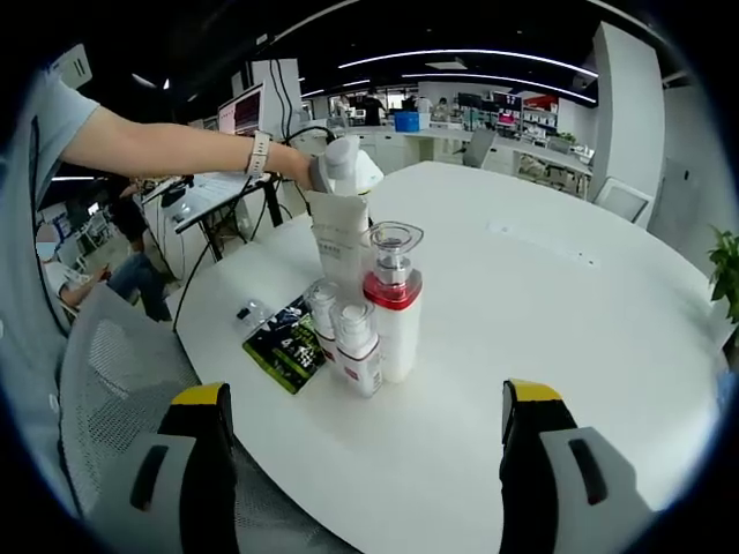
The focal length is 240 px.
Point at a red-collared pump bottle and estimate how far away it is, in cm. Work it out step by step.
Pixel: (394, 283)
Edges: (370, 301), (420, 302)
Apparent span = √((420 - 370)² + (302 - 301)²) = 50 px
Physical span ≈ 3.7 cm
Depth = focal length · physical span / apparent span = 240 · 3.7 / 50 = 17.8 cm
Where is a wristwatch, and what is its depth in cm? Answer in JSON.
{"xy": [258, 161], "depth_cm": 25.6}
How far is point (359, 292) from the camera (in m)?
0.181
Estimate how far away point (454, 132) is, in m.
2.501
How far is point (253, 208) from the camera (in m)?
1.829
